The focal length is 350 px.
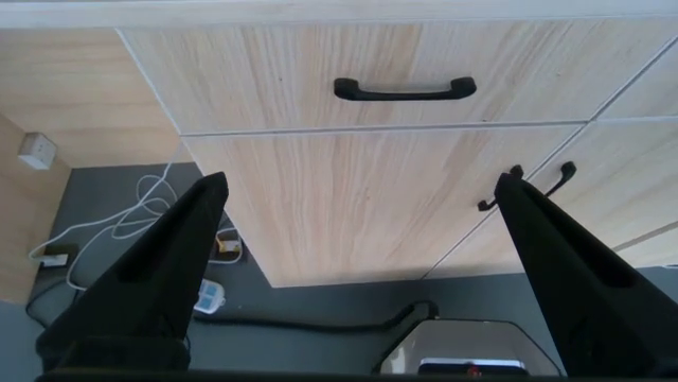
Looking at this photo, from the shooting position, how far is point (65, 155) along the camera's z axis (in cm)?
107.8

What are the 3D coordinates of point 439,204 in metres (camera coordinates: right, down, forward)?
(0.153, 0.015, 0.563)

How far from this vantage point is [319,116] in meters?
0.352

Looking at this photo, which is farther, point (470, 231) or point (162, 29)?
point (470, 231)

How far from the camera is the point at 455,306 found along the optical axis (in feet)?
3.445

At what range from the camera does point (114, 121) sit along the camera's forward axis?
3.176ft

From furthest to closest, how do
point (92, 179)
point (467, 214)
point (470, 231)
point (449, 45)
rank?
point (92, 179) → point (470, 231) → point (467, 214) → point (449, 45)

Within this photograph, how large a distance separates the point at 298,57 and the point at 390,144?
160mm

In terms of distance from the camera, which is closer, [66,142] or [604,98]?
[604,98]

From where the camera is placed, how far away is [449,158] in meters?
0.443

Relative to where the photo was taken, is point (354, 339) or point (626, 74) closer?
point (626, 74)

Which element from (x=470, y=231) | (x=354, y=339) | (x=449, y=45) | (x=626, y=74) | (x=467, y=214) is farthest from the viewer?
(x=354, y=339)

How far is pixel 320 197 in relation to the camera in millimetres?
510

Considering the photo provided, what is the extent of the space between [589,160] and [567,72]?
8.22 inches

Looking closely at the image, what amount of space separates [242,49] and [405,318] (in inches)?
36.25

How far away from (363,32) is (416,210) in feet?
1.175

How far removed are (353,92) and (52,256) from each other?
113.3 centimetres

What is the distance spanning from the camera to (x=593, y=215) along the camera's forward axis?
0.677m

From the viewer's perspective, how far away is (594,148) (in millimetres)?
449

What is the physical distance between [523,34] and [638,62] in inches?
4.99

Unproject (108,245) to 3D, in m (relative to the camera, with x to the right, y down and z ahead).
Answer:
(-0.696, 0.151, 1.041)

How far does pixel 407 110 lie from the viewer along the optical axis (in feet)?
1.167

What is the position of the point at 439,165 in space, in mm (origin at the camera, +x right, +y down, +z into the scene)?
(124, -38, 455)
